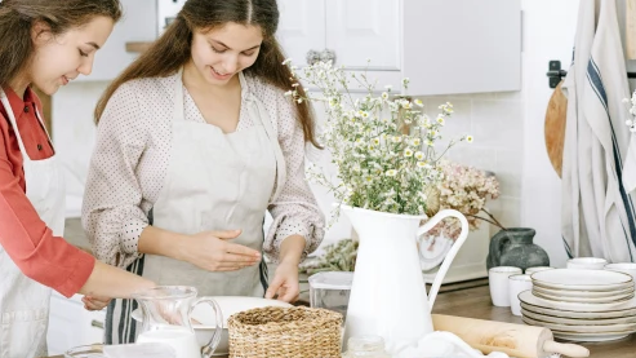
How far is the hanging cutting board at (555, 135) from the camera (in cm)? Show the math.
Edge pixels: (560, 82), (554, 170)
Physical size ≈ 24.5 cm
Size in pixels = √((560 − 554)² + (170 − 82)²) = 88 px
Focal length ≈ 1180 px
Distance from the camera = focal length × physical size / size in pixels = 1180 × 24.5 / 88 = 328.5 cm
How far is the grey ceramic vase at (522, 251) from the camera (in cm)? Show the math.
Edge pixels: (486, 258), (549, 258)
Physical size ≈ 16.2 cm
Size in pixels = 549 − 486 = 63 px
Distance from the camera = focal length × physical size / size in pixels = 1180 × 16.2 / 63 = 303.4 cm
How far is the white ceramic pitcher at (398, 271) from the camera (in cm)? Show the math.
Edge pixels: (395, 214), (395, 352)
Physical size ≈ 27.0 cm
Size in pixels = 352 − 214 = 138 px
Distance from the camera = focal length × physical size / size in pixels = 1180 × 27.0 / 138 = 230.9 cm
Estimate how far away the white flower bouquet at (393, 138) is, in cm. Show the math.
Edge pixels: (320, 138), (470, 138)
Physical size ≈ 29.1 cm
Size in pixels = 470 − 320 = 150 px
Distance from the camera = focal length × physical size / size in pixels = 1180 × 29.1 / 150 = 228.9 cm
